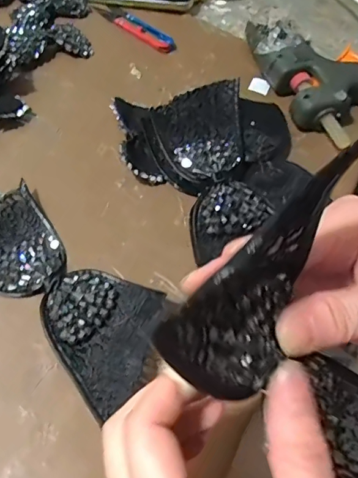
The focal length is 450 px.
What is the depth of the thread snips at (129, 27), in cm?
52.7
